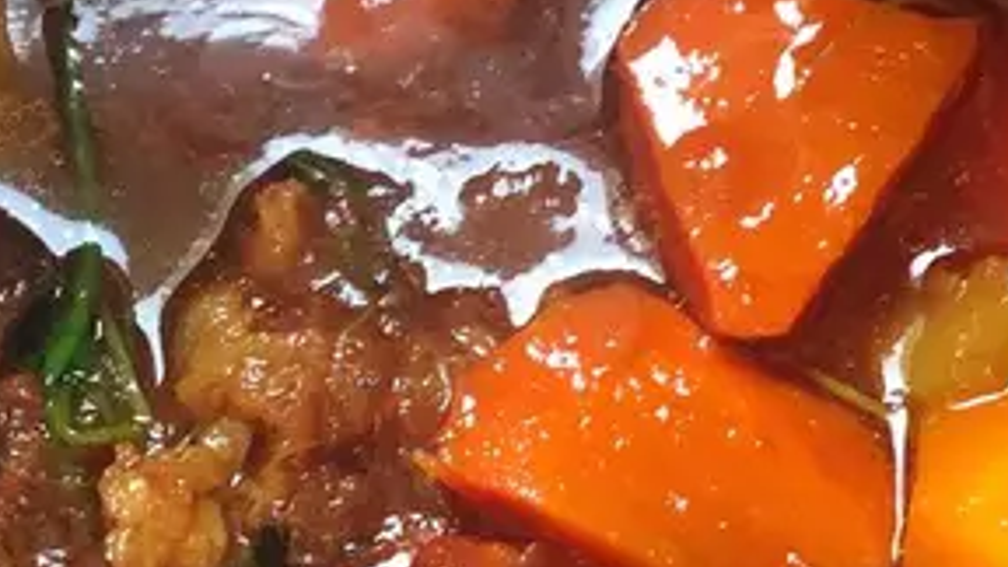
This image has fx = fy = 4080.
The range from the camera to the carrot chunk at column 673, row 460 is 33.4 cm.
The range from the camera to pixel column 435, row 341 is 34.1 cm.
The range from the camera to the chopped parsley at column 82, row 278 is 34.2 cm.
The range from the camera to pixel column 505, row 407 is 33.4 cm.
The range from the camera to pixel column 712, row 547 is 33.3 cm.
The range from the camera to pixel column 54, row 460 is 33.8 cm.
